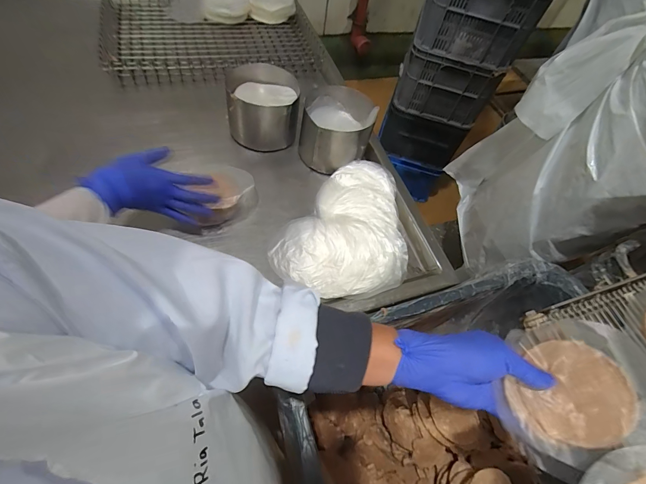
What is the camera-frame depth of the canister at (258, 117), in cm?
65.4
